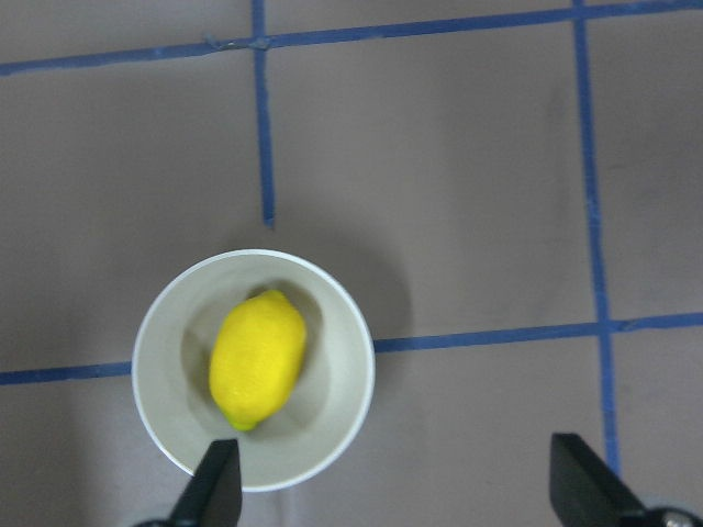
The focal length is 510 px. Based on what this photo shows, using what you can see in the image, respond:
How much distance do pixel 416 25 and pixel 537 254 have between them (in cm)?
19.4

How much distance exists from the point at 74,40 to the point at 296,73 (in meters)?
0.172

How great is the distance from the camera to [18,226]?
39.0 cm

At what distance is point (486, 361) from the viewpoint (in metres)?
0.382

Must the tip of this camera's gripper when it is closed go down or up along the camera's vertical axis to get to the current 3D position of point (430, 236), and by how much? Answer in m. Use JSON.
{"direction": "up", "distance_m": 0.079}

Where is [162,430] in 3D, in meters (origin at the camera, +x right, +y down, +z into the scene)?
(-0.123, 0.107, 0.328)

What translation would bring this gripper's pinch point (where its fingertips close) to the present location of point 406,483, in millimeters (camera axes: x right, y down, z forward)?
(28, 107, 224)

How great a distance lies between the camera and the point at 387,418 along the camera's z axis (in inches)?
15.16

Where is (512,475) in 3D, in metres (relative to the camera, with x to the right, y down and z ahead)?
(0.119, 0.158, 0.381)

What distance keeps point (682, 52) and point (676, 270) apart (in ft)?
0.536

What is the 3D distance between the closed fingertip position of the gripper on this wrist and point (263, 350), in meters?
0.192

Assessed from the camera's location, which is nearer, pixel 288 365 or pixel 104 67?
pixel 288 365

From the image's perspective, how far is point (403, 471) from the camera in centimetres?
38.4

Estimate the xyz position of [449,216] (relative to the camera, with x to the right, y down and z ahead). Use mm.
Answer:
(73, -36, 383)

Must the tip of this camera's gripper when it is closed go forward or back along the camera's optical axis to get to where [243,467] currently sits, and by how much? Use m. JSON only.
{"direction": "forward", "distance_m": 0.178}

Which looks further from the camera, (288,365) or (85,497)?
(85,497)

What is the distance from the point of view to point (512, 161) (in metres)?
0.381

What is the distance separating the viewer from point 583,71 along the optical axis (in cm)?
38.0

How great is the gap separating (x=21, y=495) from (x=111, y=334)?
143mm

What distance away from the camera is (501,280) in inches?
15.03

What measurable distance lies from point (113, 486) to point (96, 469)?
0.019 metres

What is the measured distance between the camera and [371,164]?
1.258 ft

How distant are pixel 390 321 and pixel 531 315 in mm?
105

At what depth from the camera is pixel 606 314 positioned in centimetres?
38.0

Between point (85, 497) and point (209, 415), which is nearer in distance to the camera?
point (209, 415)
